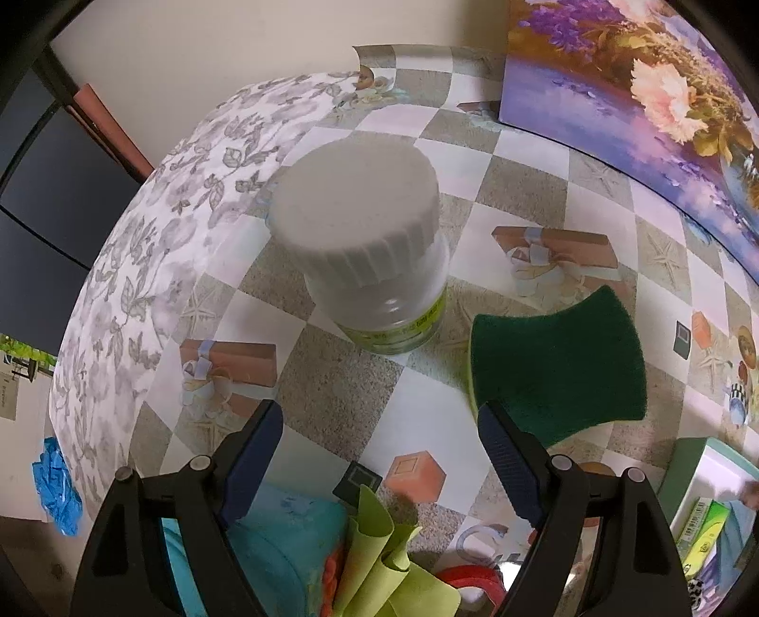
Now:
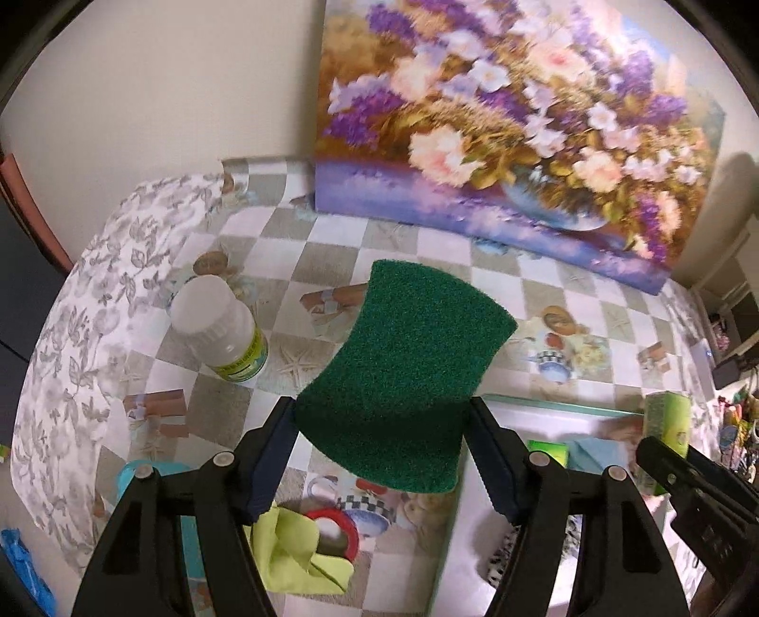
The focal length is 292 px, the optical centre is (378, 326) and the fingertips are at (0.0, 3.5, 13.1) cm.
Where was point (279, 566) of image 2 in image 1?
out of view
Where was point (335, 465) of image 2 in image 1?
[508, 509]
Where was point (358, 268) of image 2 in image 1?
[571, 208]
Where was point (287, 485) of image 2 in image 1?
[429, 530]
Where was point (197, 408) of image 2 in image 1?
[295, 379]
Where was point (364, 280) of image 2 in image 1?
[583, 227]
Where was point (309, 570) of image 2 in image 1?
out of view
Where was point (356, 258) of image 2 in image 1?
[567, 194]
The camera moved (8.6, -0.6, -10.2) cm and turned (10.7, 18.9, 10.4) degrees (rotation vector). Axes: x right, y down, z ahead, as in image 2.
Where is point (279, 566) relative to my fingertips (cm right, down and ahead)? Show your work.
Match in image 1: out of view, so can't triangulate
Depth ≈ 16.1 cm
Right of the camera ≈ -7.8 cm
Down from the camera ≈ 18.8 cm
Offset = (right, down, depth) - fingertips = (-7.8, 18.8, 16.1) - (0.0, 3.5, 13.1) = (-7.8, 15.3, 3.0) cm
Between the fingers? no
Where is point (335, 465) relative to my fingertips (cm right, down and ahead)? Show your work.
Match in image 1: (508, 509)
Lens distortion: too large to triangulate
Depth ≈ 22.5 cm
Right of the camera ≈ -3.6 cm
Down from the camera ≈ 11.8 cm
Offset = (right, down, depth) - fingertips = (-3.6, 11.8, 22.5) - (0.0, 3.5, 13.1) = (-3.6, 8.3, 9.4) cm
Between the fingers? no
